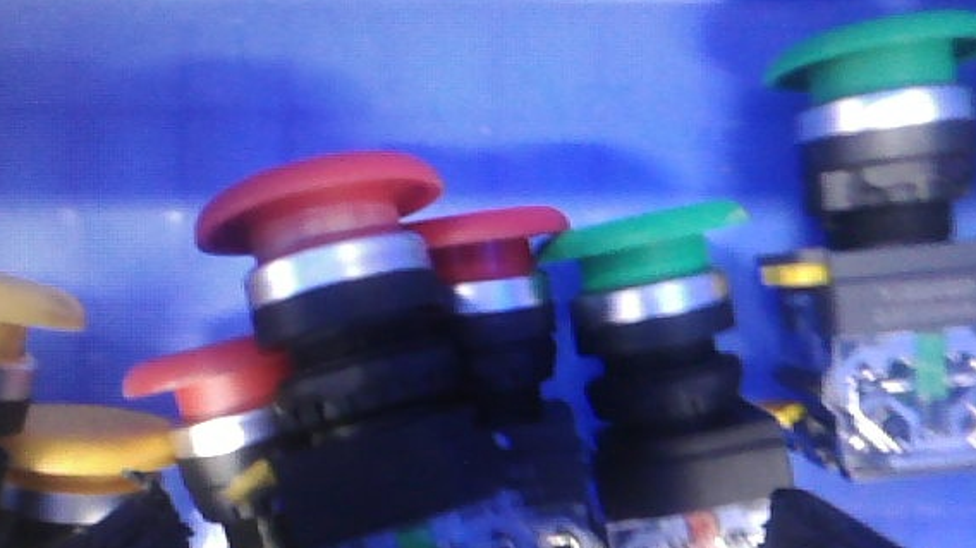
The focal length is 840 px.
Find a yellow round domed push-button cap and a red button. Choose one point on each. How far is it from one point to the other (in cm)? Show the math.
Yellow round domed push-button cap: pixel (73, 447), depth ~ 14.4 cm
Red button: pixel (229, 377), depth ~ 14.2 cm
Offset in the image plane ~ 2.9 cm
Depth offset = 14.4 - 14.2 = 0.2 cm
Straight-line distance = sqrt(offset in the image plane**2 + depth offset**2) = sqrt(2.9**2 + 0.2**2) = 2.9 cm
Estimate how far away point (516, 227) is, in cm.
14.1
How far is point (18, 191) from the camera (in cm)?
17.5
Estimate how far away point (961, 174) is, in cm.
14.7
